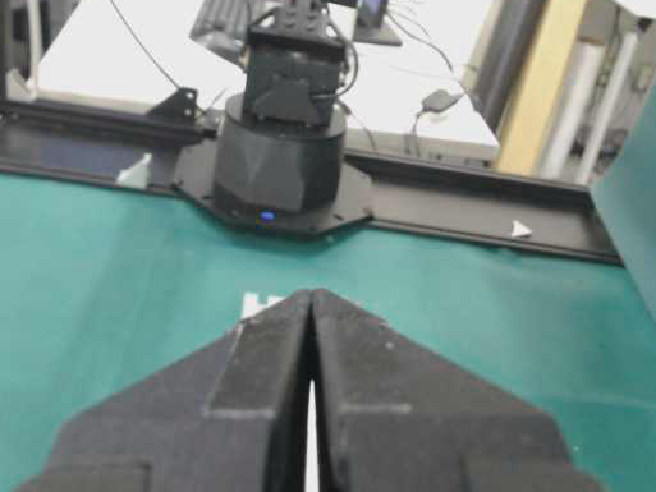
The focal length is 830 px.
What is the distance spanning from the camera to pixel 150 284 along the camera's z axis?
2.151 feet

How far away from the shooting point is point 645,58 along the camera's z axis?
3004 mm

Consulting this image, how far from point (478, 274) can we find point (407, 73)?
2.321ft

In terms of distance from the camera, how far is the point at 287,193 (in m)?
0.728

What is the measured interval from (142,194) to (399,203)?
0.876ft

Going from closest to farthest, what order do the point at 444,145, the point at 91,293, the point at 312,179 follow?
the point at 91,293
the point at 312,179
the point at 444,145

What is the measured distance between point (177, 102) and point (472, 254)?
35.8 centimetres

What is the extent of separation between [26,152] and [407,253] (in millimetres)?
384

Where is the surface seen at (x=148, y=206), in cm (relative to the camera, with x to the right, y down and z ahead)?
(-16.6, -3.7, 76.8)

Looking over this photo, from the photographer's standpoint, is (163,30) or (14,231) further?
(163,30)

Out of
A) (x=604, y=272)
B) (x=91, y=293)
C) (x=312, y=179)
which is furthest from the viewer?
(x=604, y=272)

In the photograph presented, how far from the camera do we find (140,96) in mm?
1059

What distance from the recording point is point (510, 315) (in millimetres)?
734

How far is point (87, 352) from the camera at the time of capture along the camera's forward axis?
56.6 cm

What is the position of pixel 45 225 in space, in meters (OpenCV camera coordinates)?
(-0.240, -0.017, 0.701)

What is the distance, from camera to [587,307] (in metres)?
0.775

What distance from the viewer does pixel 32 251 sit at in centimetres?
66.3

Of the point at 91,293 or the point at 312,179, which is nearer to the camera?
the point at 91,293

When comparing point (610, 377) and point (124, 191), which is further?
point (124, 191)

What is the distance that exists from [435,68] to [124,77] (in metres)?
0.602

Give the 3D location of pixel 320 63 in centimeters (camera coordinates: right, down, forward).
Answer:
(-0.6, -14.2, 65.2)

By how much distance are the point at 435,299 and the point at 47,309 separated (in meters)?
0.325

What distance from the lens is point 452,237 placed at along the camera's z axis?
834 millimetres
